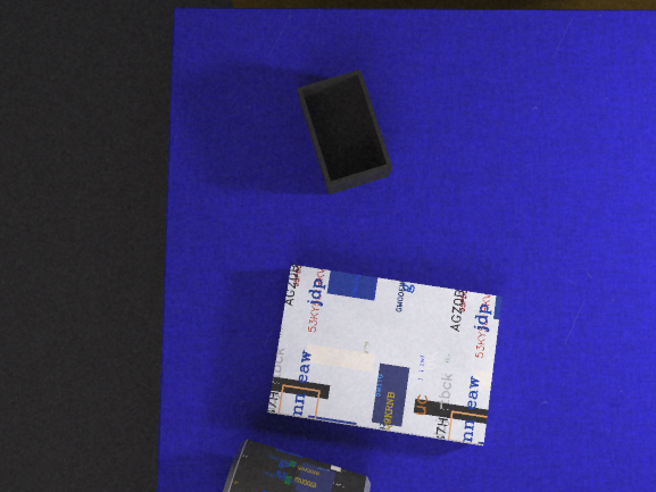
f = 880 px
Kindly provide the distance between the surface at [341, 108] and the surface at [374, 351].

about 21.8 centimetres

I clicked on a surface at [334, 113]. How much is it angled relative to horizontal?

about 0°

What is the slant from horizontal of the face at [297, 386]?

about 0°

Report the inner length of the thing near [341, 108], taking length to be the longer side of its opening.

about 8.2 centimetres

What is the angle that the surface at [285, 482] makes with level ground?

about 33°

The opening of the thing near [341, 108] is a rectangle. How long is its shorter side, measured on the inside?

about 5.0 centimetres

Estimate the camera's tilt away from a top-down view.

about 5°

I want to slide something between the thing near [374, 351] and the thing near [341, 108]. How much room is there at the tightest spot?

about 6.8 centimetres

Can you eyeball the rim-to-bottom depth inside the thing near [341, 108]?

about 4.5 centimetres

